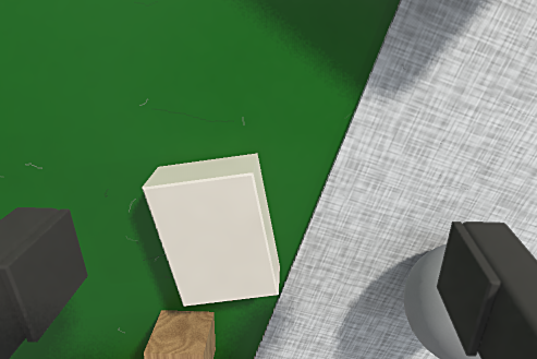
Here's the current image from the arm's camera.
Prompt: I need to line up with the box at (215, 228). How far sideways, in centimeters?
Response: left by 2.7

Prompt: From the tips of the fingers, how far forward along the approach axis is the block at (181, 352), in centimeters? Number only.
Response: 4.6

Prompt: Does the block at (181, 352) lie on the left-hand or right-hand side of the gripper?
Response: left

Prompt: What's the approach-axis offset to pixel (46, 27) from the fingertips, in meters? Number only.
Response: 0.075

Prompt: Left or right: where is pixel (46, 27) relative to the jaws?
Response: left

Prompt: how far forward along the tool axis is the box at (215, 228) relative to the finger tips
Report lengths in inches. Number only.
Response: 2.1

